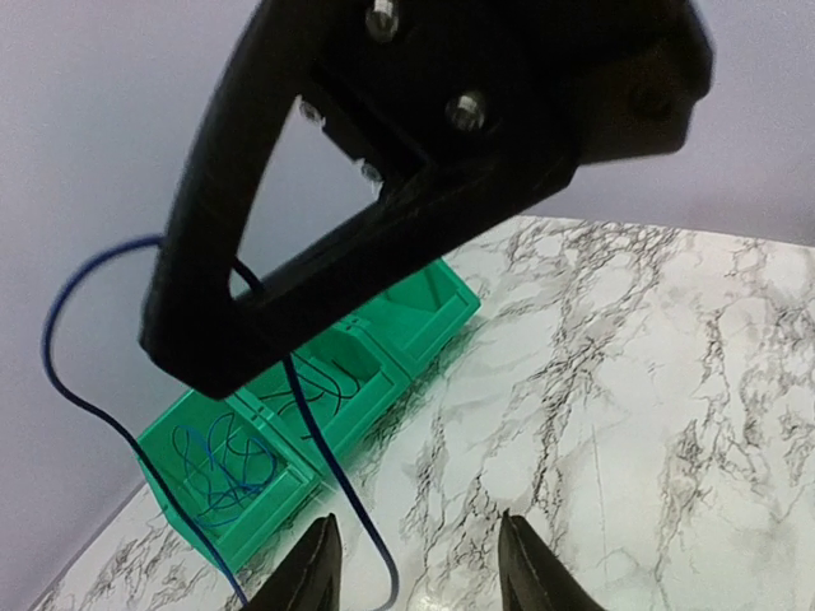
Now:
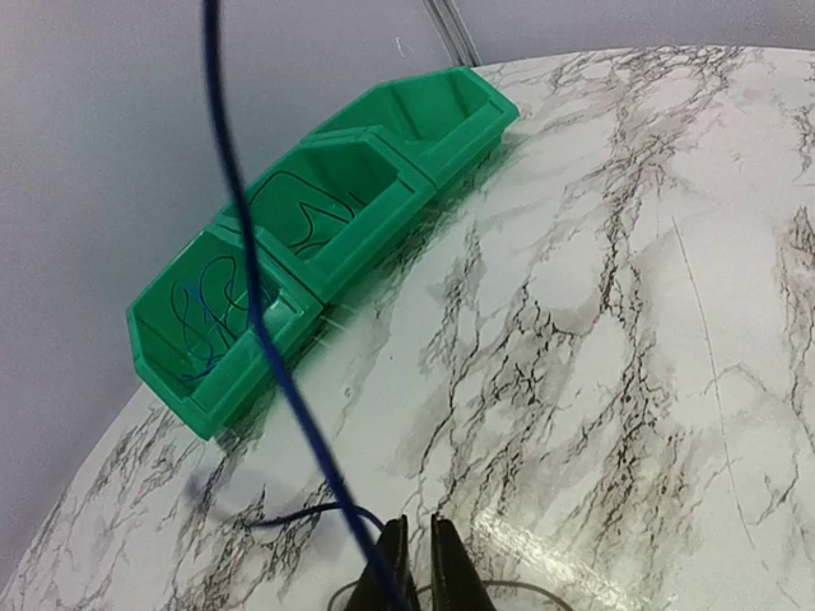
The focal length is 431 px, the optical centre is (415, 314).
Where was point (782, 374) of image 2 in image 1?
[651, 555]
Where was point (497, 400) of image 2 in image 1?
[458, 564]
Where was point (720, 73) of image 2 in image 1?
[654, 264]
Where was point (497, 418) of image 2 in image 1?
[458, 577]
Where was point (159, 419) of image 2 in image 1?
[162, 538]
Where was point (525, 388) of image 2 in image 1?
[477, 557]
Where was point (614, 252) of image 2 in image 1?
[545, 455]
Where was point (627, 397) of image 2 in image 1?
hidden
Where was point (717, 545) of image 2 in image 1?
out of view
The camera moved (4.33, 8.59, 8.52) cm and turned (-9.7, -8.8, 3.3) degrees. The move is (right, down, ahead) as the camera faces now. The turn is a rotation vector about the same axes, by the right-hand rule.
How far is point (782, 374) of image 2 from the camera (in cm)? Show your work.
Same point in image 1: (651, 555)
Lens distortion: too large to triangulate
Estimated depth ≈ 13.6 cm
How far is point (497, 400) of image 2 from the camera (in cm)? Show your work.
Same point in image 1: (458, 564)
Lens distortion: too large to triangulate
Estimated depth ≈ 20.2 cm
